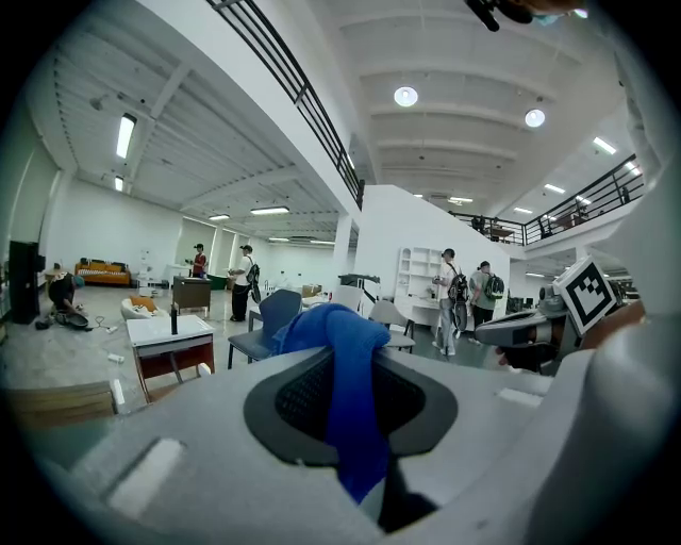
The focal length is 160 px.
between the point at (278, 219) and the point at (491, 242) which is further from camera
the point at (278, 219)

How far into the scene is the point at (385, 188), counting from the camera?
4.01m

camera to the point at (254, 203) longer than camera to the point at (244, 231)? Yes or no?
no

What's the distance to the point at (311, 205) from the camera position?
3.68m

